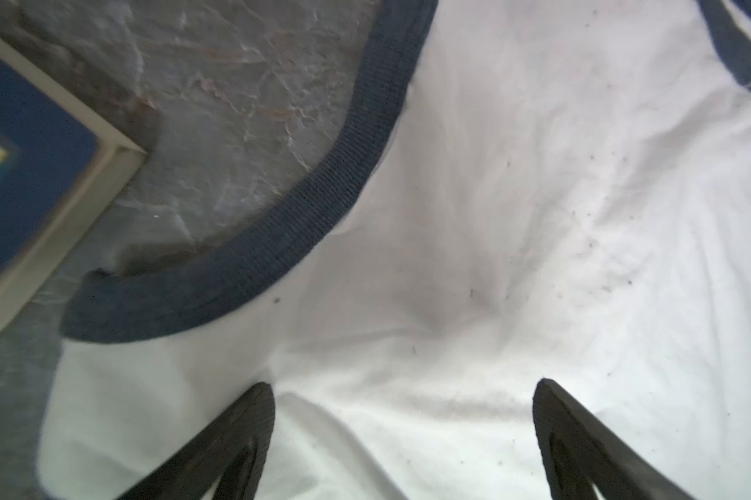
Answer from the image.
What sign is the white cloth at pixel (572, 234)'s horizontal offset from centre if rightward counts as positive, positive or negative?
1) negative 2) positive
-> 2
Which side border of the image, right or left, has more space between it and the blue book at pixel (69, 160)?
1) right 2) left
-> 1
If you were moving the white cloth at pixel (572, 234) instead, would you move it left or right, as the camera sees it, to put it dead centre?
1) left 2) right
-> 1
